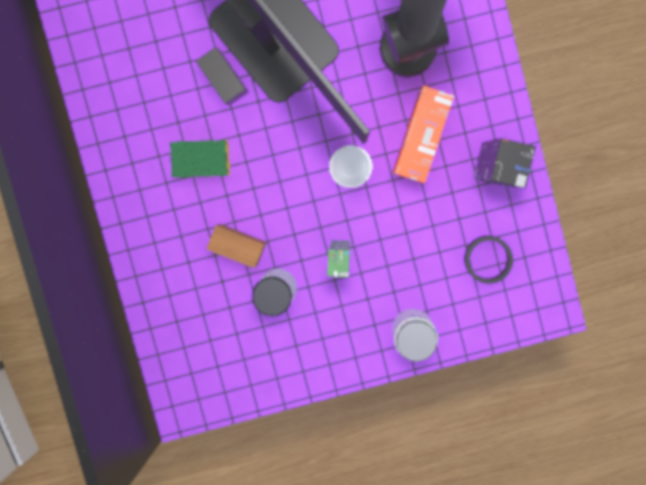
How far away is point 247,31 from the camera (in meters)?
1.387

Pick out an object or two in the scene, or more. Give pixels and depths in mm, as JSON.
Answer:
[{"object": "bowl", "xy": [350, 167], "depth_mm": 1408}, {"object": "block", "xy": [235, 245], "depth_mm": 1383}, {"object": "jar", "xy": [414, 335], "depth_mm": 1330}, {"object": "can", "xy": [274, 292], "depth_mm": 1331}]

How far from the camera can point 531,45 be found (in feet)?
7.047

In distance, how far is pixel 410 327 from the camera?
4.360 ft

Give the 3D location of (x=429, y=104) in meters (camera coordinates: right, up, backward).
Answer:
(0.193, 0.249, -1.295)

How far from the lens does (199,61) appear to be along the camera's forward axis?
135.4 cm

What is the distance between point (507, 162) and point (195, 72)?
623 mm

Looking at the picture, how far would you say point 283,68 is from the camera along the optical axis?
4.561 ft

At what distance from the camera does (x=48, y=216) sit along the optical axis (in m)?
1.269

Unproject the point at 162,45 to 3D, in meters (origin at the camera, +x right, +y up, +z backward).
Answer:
(-0.308, 0.379, -1.407)

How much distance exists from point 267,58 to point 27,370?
1430mm

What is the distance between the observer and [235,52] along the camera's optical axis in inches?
54.79

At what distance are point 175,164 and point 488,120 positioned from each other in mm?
608

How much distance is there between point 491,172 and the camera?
1222 millimetres

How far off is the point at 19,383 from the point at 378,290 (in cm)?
140.5
